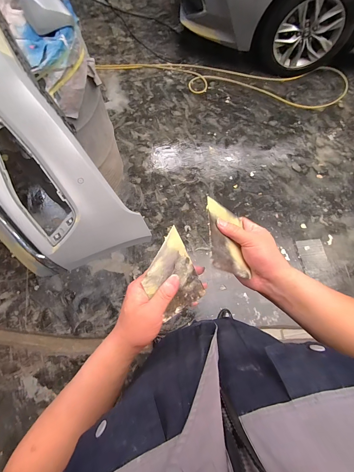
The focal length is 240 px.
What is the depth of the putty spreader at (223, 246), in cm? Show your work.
Edges: (207, 196), (249, 278)
True size ≈ 13.8 cm
Size in the image = sqrt((249 - 207)^2 + (278 - 196)^2) = 92 px
Distance from the camera = focal length * true size / size in the image = 240 * 13.8 / 92 = 36.0 cm
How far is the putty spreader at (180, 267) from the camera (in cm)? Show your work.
Edges: (170, 228), (203, 296)
True size ≈ 10.0 cm
Size in the image = sqrt((203 - 170)^2 + (296 - 228)^2) = 76 px
Distance from the camera = focal length * true size / size in the image = 240 * 10.0 / 76 = 31.6 cm
